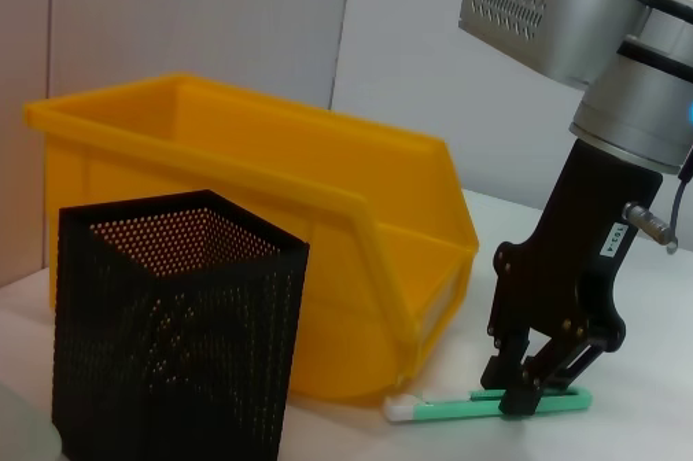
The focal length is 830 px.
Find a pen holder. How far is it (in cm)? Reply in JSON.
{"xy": [180, 286], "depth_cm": 29.9}
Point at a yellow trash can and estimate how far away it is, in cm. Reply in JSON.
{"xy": [384, 298], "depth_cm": 39.3}
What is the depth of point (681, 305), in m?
0.647
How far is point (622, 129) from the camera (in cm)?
35.1
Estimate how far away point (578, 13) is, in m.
0.324
